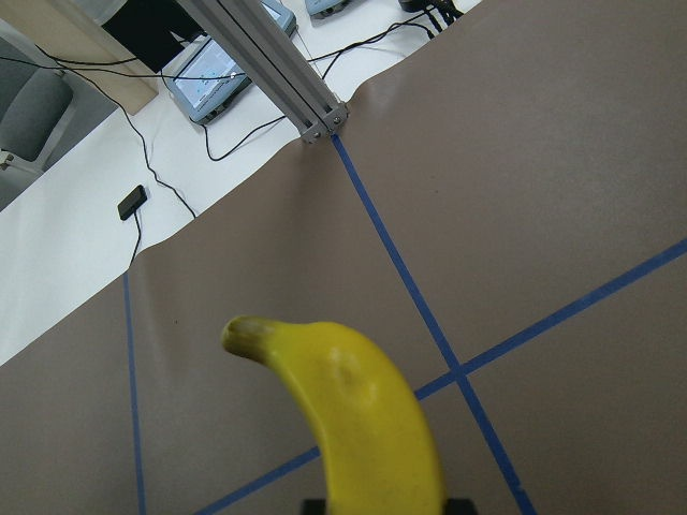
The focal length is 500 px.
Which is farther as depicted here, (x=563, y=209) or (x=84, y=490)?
(x=84, y=490)

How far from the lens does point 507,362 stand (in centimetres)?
42.7

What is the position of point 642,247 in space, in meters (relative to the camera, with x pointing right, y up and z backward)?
(0.247, 0.007, -0.409)

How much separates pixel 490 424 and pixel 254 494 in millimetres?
250

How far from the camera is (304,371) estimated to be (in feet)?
0.58

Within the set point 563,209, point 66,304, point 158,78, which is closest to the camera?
point 563,209

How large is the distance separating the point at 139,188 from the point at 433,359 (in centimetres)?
82.6

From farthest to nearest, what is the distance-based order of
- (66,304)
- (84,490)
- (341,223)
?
1. (66,304)
2. (84,490)
3. (341,223)

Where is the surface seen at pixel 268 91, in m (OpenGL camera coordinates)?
(-0.089, 0.195, -0.588)

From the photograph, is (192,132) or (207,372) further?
(192,132)

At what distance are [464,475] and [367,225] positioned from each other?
0.911 ft

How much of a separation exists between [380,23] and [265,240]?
492mm

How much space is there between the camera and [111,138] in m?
1.25

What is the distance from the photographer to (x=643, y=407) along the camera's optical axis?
0.36m

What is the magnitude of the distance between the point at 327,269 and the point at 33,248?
3.248ft

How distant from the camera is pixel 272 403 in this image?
1.755 ft

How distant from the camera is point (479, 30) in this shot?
0.60 metres

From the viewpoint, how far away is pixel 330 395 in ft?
0.55

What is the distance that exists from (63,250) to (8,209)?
0.43m

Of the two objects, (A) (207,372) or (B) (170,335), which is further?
(B) (170,335)

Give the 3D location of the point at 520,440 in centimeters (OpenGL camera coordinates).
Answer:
(14.1, -14.8, -39.7)

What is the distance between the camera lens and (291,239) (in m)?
0.62

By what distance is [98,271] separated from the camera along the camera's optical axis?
102.3 cm
